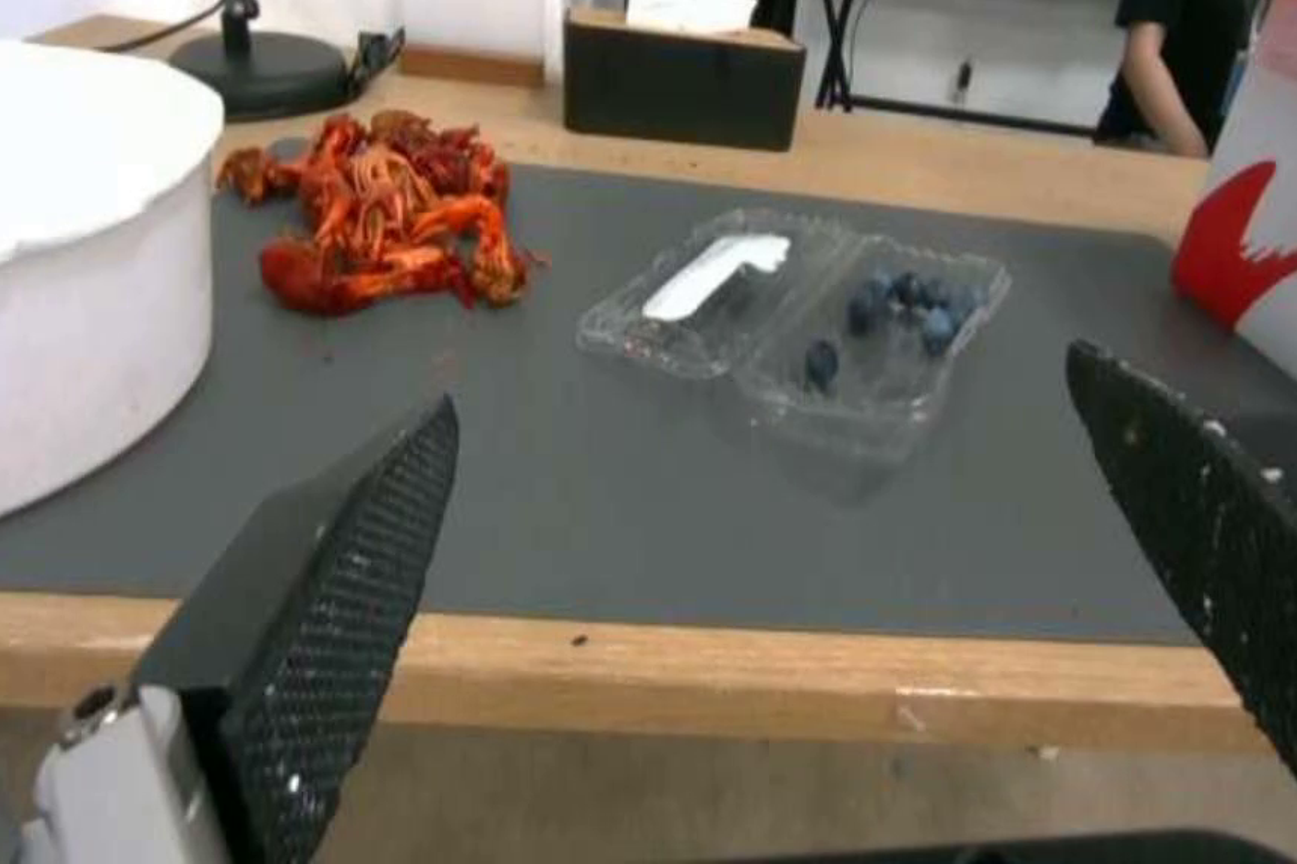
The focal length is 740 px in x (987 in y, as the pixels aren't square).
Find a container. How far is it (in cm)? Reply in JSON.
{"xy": [121, 243], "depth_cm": 27.4}
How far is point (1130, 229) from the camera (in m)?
0.69
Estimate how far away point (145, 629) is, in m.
0.25
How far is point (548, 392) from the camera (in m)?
0.38
